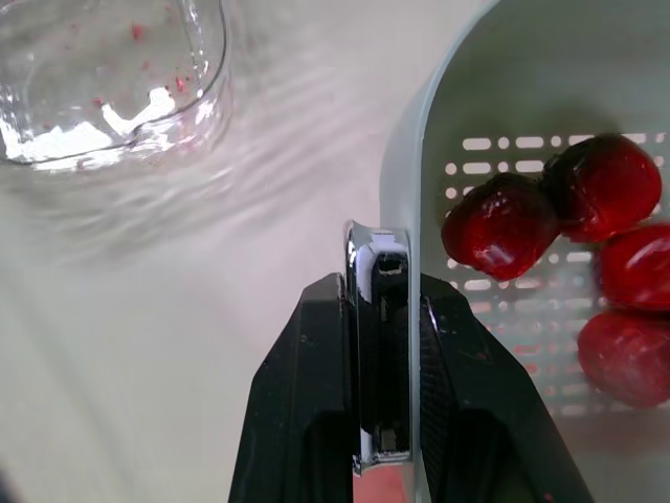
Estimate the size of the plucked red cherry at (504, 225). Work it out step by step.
Actual size ≈ 3.1 cm
Opposite edges: (465, 265), (540, 190)
Size in the image = √((540 - 465)² + (265 - 190)²) = 106 px
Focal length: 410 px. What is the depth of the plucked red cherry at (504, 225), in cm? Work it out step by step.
Depth = focal length · actual size / size in the image = 410 · 3.1 / 106 = 12.0 cm
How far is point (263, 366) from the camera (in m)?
0.066
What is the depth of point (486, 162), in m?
0.133
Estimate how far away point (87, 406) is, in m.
0.211
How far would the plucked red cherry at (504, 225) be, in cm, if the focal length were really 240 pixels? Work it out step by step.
Depth = focal length · actual size / size in the image = 240 · 3.1 / 106 = 7.0 cm
